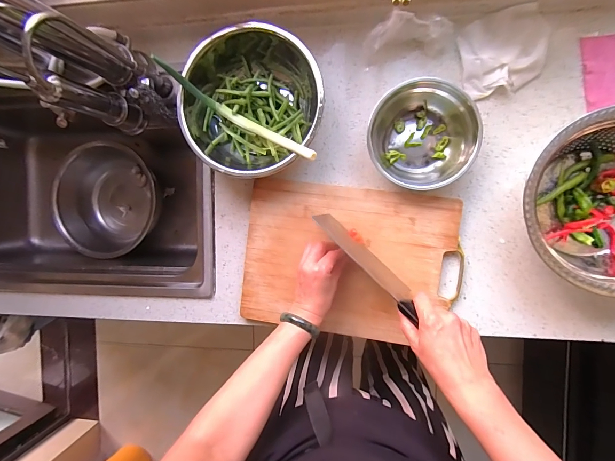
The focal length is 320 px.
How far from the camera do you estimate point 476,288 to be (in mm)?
540

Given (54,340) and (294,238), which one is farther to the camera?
(54,340)

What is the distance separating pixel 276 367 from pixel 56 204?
0.728 metres

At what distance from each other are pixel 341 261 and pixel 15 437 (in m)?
1.781

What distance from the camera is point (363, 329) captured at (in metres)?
0.551

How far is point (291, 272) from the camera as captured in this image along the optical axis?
561 mm

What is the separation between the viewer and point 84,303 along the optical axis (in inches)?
24.65

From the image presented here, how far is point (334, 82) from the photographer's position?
0.555 metres

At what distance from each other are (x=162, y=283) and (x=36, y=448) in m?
1.375

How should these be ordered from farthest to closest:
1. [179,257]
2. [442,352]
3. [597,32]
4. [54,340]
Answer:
1. [54,340]
2. [179,257]
3. [597,32]
4. [442,352]

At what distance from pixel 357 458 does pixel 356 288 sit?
10.04 inches

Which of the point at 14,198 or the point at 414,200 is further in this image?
the point at 14,198

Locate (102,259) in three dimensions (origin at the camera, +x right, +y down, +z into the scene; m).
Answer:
(-0.496, 0.070, 0.768)

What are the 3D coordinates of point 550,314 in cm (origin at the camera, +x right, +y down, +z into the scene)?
(40.1, 13.8, 52.4)

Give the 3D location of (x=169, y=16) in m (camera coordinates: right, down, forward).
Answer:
(-0.242, -0.376, 0.557)

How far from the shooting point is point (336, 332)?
1.792 ft

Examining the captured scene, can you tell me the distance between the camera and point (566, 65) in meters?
0.498

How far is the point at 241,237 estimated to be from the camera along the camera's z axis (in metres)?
0.590

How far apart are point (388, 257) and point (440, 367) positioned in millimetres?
201

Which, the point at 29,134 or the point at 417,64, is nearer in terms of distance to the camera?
the point at 417,64

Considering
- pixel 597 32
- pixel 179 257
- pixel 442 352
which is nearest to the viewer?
pixel 442 352

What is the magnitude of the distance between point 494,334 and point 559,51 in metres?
0.465

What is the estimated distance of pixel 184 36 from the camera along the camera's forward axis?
58.8cm
